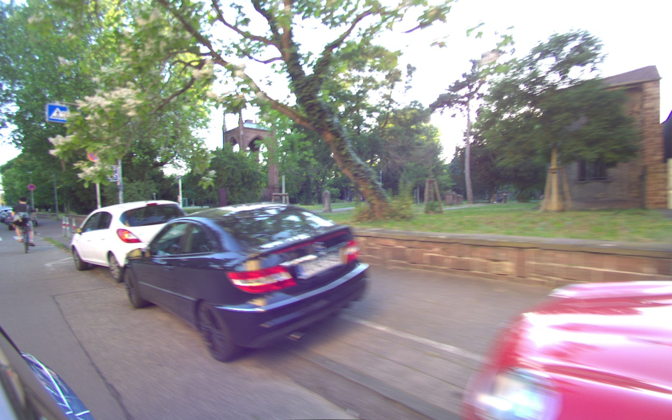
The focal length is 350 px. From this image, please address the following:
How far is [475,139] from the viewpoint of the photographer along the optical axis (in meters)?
42.2

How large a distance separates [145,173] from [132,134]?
1839 cm

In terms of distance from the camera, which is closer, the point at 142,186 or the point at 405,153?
the point at 142,186

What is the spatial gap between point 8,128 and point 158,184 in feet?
46.4

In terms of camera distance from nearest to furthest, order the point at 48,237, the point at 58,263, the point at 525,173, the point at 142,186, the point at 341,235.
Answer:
the point at 341,235
the point at 58,263
the point at 48,237
the point at 142,186
the point at 525,173

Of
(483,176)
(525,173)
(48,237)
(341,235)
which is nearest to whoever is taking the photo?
(341,235)

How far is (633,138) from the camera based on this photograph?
1126 cm

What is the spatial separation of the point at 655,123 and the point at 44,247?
25392 mm

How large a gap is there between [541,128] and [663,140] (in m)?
5.56

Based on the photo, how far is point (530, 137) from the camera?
513 inches

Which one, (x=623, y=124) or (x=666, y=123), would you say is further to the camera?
(x=666, y=123)

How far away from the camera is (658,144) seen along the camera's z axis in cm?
1451

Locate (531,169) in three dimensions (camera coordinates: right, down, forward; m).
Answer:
(22.37, -4.23, 38.88)

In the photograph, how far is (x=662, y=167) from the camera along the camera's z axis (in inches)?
508

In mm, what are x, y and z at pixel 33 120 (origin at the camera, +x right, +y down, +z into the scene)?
(-23130, -6703, 27164)

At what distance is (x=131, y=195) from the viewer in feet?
78.3

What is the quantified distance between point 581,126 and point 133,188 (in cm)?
2586

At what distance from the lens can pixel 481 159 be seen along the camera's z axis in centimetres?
4292

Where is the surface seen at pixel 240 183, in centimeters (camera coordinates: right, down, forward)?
(-845, -228, 3276)

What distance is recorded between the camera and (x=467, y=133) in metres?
42.1

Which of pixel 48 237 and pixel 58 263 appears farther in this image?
pixel 48 237

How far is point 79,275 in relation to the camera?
26.0 feet

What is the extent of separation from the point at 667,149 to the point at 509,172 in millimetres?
24949
